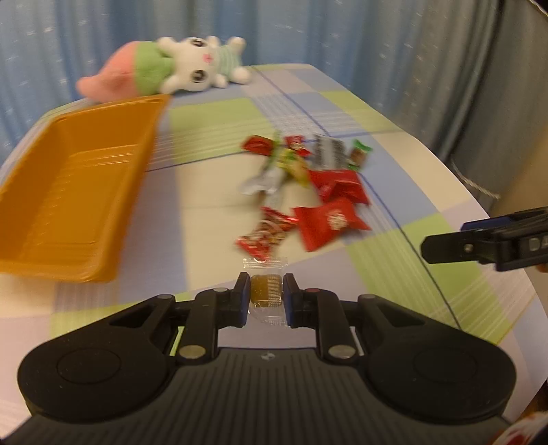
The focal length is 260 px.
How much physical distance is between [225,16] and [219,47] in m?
0.245

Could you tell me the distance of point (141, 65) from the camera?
366 millimetres

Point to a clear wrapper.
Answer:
[266, 291]

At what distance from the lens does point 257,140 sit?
0.314 m

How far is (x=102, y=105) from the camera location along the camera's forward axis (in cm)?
28.7

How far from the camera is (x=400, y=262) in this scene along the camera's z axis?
220mm

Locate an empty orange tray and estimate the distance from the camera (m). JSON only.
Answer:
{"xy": [72, 191], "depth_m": 0.264}

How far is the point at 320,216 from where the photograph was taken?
0.753 ft

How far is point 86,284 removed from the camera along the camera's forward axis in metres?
0.190

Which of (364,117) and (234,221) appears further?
(364,117)

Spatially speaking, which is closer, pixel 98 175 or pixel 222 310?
pixel 222 310

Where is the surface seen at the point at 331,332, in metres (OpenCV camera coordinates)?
(0.019, 0.035, 0.070)

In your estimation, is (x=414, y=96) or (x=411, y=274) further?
(x=414, y=96)

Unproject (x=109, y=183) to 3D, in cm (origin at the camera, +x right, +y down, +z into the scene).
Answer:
(-19.7, -4.2, 27.5)

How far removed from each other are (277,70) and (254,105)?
24.3cm

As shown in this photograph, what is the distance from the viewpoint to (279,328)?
0.180 meters

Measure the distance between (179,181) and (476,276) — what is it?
0.356 meters

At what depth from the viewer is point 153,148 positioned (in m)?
0.310

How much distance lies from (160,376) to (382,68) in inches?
37.33
